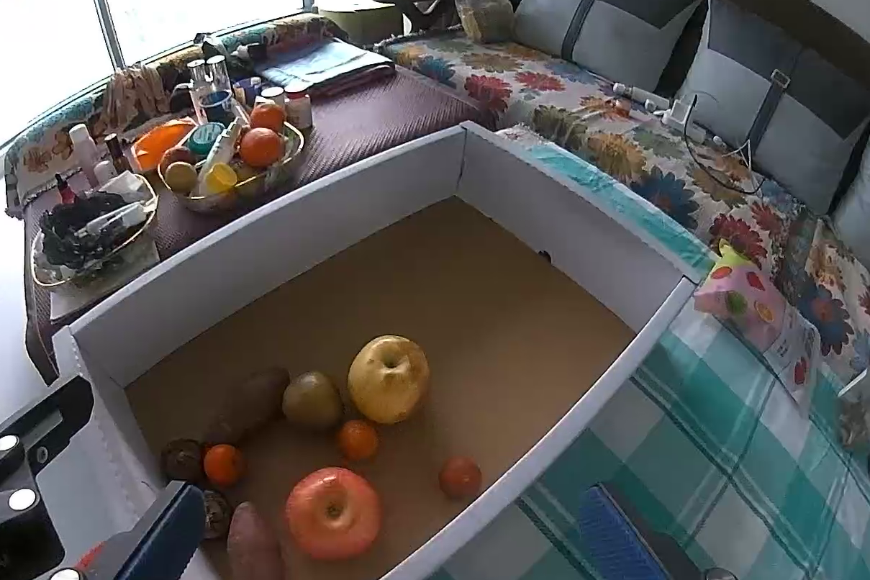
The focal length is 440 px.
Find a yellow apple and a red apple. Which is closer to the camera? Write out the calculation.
Yellow apple: pixel (388, 379), depth ≈ 32.8 cm
Red apple: pixel (332, 513), depth ≈ 27.7 cm
Compare the depths: 27.7 < 32.8
Closer: red apple
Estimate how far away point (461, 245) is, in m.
0.466
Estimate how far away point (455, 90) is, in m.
0.978
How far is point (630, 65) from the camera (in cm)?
92.7
